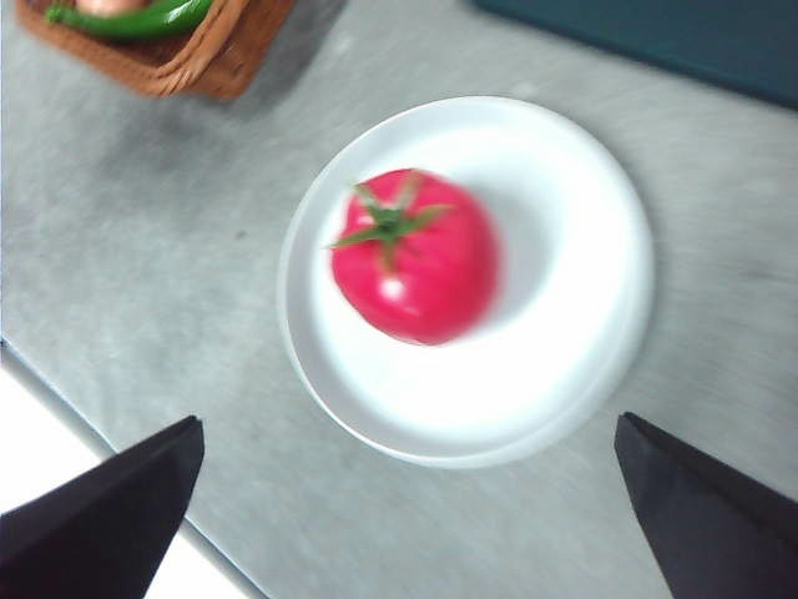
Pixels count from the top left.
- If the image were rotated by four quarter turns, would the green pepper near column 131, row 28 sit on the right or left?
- left
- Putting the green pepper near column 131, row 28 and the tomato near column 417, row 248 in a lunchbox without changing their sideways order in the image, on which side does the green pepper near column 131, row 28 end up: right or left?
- left
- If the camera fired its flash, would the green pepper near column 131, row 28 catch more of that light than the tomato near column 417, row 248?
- no
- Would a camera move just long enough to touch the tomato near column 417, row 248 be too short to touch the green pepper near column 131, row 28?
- yes
